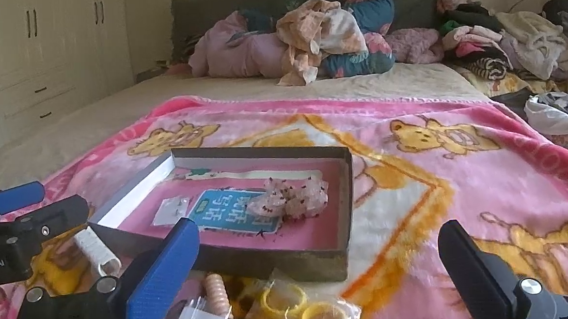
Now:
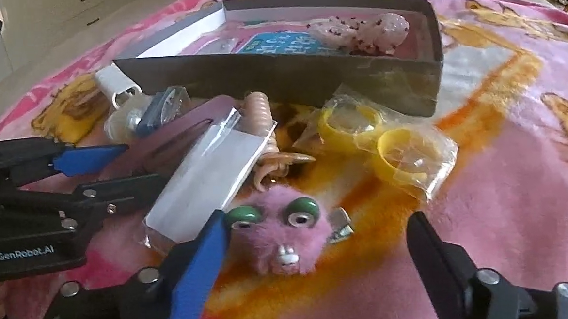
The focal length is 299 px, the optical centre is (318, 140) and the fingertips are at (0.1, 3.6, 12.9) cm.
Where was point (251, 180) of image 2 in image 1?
out of view
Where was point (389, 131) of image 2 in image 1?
[309, 308]
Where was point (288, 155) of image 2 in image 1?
out of view
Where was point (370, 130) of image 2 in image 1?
[296, 308]
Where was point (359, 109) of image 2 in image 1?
[288, 288]
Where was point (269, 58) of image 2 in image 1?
[219, 245]
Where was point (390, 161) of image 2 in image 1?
out of view
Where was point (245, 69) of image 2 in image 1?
[201, 253]
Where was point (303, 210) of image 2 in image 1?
out of view
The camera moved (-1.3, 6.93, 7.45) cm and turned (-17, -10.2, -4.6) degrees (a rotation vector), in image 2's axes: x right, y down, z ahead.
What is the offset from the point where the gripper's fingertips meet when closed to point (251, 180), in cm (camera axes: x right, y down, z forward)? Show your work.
Match in image 1: out of view, so can't triangulate
Depth ≈ 15.2 cm
Right of the camera = (x - centre x) · depth / focal length = (251 - 318) · 15.2 / 299 = -3.4 cm
Down from the camera = (y - centre y) · depth / focal length = (180 - 140) · 15.2 / 299 = 2.0 cm
Offset = (right, down, depth) - fingertips = (-3.4, 2.0, 15.2) - (0.1, 3.6, 12.9) = (-3.5, -1.6, 2.3) cm
If I closed now, would that point be between the fingertips? no
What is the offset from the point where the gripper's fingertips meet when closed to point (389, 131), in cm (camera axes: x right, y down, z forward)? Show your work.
Match in image 1: (309, 308)
Lens distortion: too large to triangulate
Depth ≈ 15.5 cm
Right of the camera = (x - centre x) · depth / focal length = (389 - 318) · 15.5 / 299 = 3.7 cm
Down from the camera = (y - centre y) · depth / focal length = (131 - 140) · 15.5 / 299 = -0.5 cm
Offset = (right, down, depth) - fingertips = (3.7, -0.5, 15.5) - (0.1, 3.6, 12.9) = (3.6, -4.1, 2.6) cm
If I closed now, would that point be between the fingertips? no
